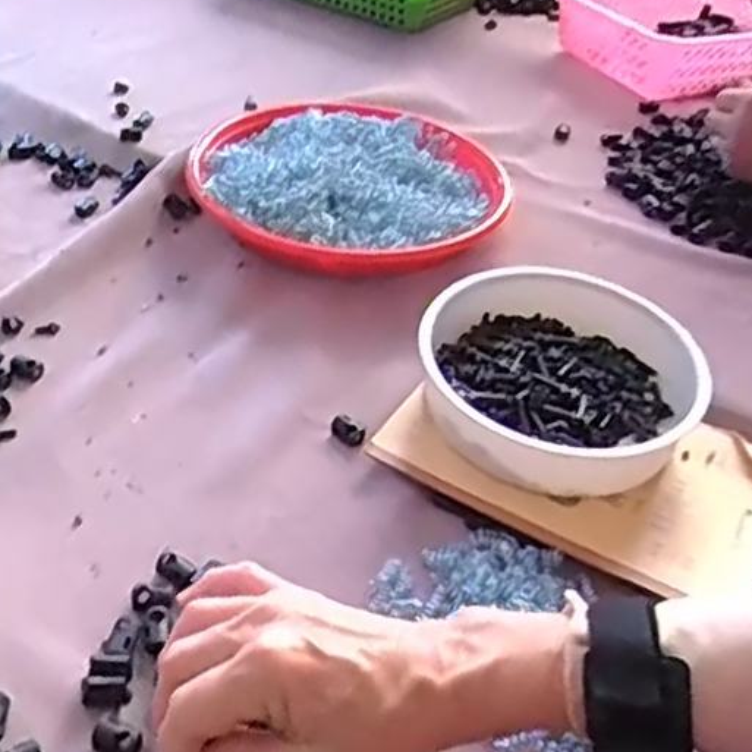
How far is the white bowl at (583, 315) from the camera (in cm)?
56.1
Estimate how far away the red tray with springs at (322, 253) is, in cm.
74.9
